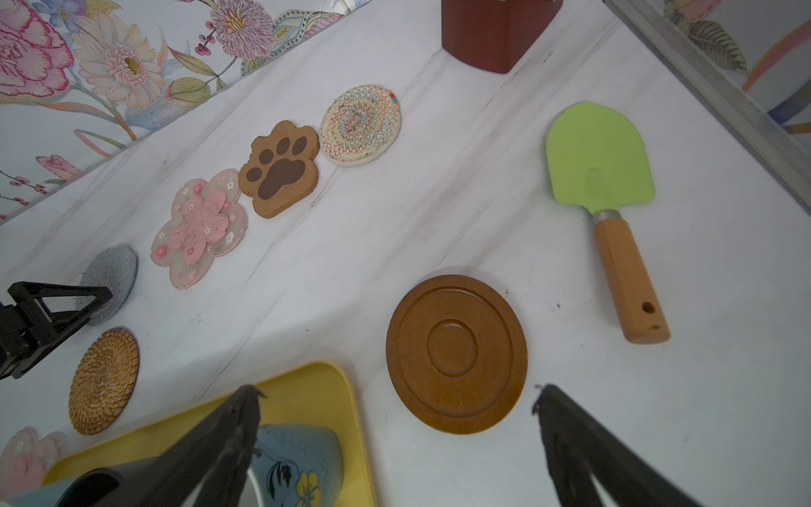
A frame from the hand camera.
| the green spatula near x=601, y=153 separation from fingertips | 25.6 centimeters |
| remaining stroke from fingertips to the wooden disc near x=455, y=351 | 10.1 centimeters |
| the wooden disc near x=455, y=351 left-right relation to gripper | right |
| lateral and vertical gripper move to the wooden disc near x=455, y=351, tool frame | 5.1 centimeters to the right, then 8.8 centimeters down |
